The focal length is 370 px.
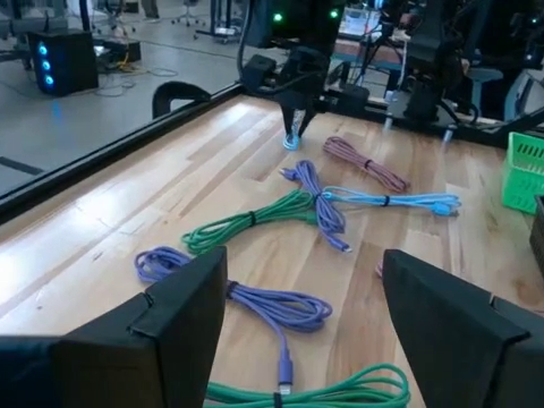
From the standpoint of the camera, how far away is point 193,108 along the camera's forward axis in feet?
2.139

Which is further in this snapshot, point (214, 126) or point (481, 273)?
point (214, 126)

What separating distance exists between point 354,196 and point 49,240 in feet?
1.084

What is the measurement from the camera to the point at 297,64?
0.506 metres

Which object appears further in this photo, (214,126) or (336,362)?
(214,126)

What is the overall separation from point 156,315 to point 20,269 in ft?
1.030

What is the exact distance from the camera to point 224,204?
425 millimetres

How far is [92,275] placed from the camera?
0.311 meters

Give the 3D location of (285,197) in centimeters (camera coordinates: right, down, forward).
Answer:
(1.5, -0.7, 42.8)

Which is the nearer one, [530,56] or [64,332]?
[64,332]

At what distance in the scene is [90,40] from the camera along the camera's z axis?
10.687 feet

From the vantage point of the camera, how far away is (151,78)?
3753mm

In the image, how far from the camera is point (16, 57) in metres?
3.130

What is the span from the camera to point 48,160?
2282 mm

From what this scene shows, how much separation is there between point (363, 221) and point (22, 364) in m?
0.404

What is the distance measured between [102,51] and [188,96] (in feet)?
11.762

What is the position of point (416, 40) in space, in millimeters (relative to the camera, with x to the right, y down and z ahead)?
(250, -283, 631)
